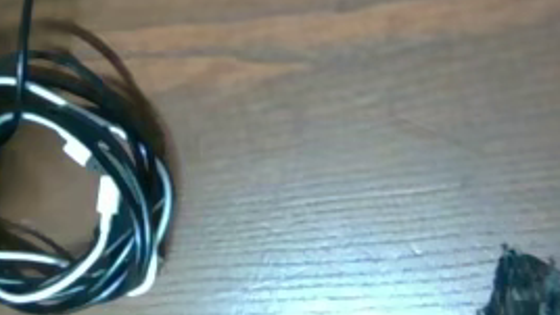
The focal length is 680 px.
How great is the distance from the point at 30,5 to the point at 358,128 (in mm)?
172

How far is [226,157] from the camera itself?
1.008ft

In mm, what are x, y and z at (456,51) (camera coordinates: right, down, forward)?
(67, -42, 277)

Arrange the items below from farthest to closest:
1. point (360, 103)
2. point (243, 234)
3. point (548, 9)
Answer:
point (243, 234), point (360, 103), point (548, 9)

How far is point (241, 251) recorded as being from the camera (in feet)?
1.02

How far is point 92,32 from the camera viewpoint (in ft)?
1.04

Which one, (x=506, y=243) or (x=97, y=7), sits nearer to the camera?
(x=506, y=243)

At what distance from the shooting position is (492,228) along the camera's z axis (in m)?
0.28

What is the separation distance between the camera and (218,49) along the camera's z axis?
0.991 feet

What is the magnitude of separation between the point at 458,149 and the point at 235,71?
9.7 centimetres

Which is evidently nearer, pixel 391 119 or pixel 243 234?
pixel 391 119

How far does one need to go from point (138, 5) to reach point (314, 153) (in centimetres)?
10.7

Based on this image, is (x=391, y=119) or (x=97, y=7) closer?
(x=391, y=119)

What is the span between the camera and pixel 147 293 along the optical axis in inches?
12.86

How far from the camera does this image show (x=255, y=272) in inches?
12.22

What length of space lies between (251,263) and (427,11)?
131 millimetres

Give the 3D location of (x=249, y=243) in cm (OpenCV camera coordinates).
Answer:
(-1.5, 3.8, 31.0)

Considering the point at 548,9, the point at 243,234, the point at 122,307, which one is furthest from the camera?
the point at 122,307

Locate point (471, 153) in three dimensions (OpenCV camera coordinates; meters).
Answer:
(0.072, -0.002, 0.280)

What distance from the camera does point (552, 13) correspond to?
0.874ft

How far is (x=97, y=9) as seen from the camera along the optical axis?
31.6 centimetres

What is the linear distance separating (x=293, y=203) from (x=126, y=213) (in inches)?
2.98
